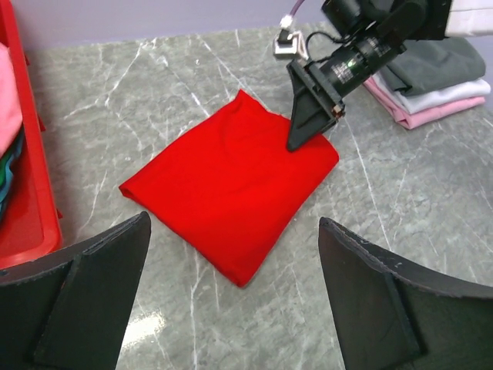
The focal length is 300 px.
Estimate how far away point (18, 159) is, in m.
0.394
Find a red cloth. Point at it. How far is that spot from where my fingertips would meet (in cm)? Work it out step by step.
Where the fingertips would meet: at (233, 222), depth ≈ 14.9 cm
Red cloth: at (226, 186), depth ≈ 42.0 cm
Forward = object depth - fingertip depth = 42.0 - 14.9 = 27.1 cm
Right of the fingertips ≈ -2.0 cm
Down from the fingertips ≈ -1.8 cm
Straight-line distance = sqrt(forward^2 + right^2 + down^2) = sqrt(27.1^2 + (-2.0)^2 + (-1.8)^2) = 27.2 cm
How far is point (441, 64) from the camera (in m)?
0.623
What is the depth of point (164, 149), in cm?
44.3
